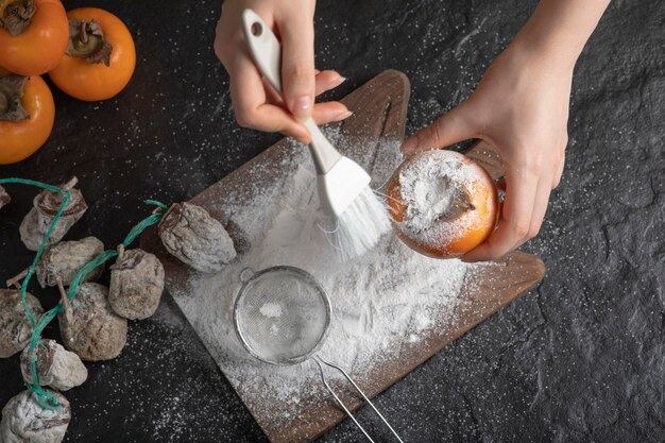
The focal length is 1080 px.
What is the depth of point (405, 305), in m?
0.791
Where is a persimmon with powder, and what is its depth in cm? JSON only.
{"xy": [442, 203], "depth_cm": 69.6}
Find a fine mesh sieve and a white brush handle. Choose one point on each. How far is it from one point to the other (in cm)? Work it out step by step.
Fine mesh sieve: at (282, 314), depth ≈ 79.0 cm
White brush handle: at (272, 71), depth ≈ 64.0 cm
Gap in the image plane ≈ 15.7 cm
Depth gap = 79.0 - 64.0 = 15.0 cm
Straight-line distance = sqrt(gap in the image plane^2 + depth gap^2) = sqrt(15.7^2 + 15.0^2) = 21.7 cm
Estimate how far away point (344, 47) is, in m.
0.853
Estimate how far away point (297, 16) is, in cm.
65.2
